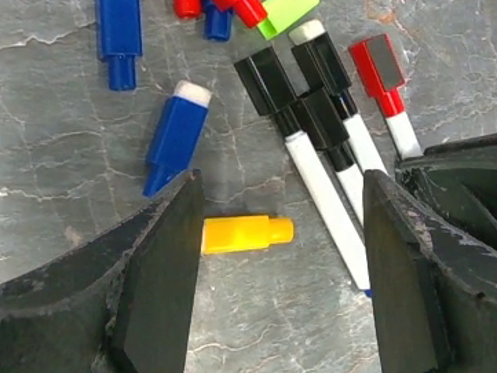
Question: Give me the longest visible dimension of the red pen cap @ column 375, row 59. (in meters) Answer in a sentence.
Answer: The physical length of the red pen cap @ column 375, row 59 comes to roughly 0.034 metres.

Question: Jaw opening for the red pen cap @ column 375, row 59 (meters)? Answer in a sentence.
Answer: To grasp the red pen cap @ column 375, row 59, the gripper must open about 0.017 metres.

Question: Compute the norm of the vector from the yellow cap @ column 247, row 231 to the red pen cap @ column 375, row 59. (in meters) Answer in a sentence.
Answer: The distance of the yellow cap @ column 247, row 231 from the red pen cap @ column 375, row 59 is about 0.087 metres.

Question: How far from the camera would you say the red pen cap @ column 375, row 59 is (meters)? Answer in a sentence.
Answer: In this image, the depth of the red pen cap @ column 375, row 59 is roughly 0.220 metres.

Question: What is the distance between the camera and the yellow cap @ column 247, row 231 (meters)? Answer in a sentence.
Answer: Measured from the camera, the yellow cap @ column 247, row 231 is 0.184 metres away.

